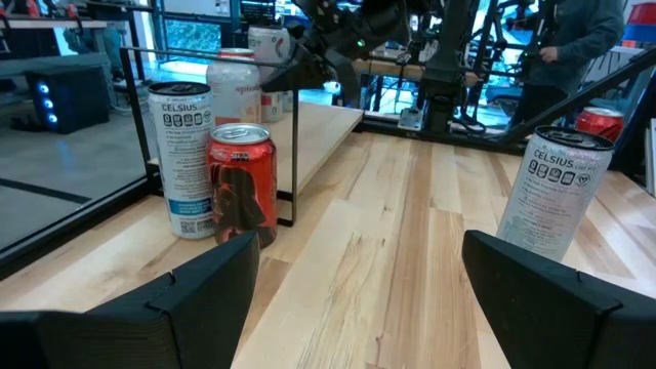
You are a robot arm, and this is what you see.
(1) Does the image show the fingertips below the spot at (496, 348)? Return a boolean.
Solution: false
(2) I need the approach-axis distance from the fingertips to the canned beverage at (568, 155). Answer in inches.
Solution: about 5.9 in
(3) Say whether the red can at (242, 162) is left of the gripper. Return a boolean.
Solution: true
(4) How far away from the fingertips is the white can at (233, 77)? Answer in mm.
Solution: about 312 mm
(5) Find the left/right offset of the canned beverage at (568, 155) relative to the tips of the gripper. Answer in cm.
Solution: right 17.1 cm
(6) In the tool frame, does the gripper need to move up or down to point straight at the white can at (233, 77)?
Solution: up
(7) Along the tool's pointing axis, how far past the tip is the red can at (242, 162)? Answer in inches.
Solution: about 7.4 in
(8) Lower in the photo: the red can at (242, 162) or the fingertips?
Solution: the fingertips
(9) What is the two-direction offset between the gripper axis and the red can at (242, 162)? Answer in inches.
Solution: left 3.5 in, down 0.9 in
